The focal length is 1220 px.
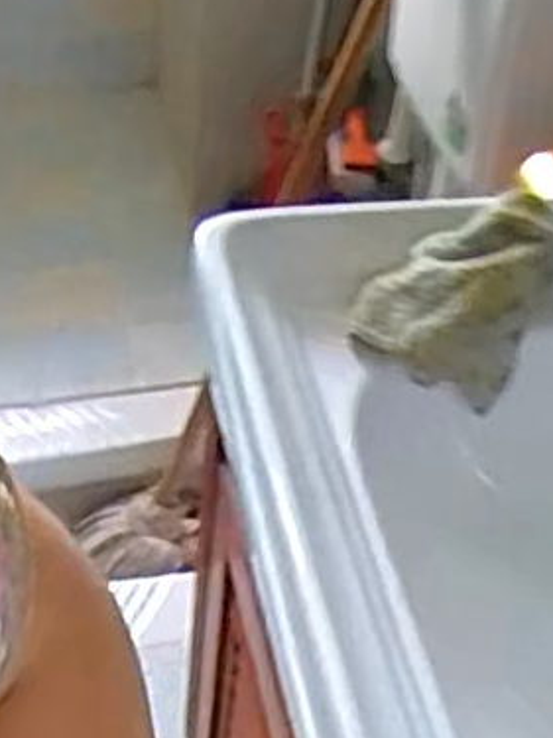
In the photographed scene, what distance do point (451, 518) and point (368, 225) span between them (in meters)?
0.20

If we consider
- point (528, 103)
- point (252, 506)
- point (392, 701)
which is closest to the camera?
point (392, 701)

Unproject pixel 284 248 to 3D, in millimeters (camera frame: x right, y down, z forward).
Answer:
(5, -77, 786)

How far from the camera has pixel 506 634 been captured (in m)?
0.77

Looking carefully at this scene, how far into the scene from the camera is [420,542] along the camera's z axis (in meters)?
0.79

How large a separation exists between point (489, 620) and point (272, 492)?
0.730 feet

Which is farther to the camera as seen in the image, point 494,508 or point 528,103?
point 528,103

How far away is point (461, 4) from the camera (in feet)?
4.32

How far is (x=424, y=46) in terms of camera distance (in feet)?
4.72

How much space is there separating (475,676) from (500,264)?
0.842 ft

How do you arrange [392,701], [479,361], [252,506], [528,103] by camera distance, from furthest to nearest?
[528,103] > [479,361] > [252,506] > [392,701]

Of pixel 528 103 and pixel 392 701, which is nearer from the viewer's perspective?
pixel 392 701

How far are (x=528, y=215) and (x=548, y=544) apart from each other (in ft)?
0.70

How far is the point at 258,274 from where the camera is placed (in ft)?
2.55

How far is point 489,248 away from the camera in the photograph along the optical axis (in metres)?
0.78

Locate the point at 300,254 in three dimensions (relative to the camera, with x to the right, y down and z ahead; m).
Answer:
(0.015, -0.073, 0.783)

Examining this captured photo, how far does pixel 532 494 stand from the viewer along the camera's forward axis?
77.9 cm

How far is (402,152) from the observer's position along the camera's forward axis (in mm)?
1690

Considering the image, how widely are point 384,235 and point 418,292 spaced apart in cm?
5.1

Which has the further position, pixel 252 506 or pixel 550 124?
pixel 550 124

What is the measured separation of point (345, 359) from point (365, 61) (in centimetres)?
93.8

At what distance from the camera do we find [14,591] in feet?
1.04

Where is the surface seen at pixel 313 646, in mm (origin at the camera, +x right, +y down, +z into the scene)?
(18, 126, 574)
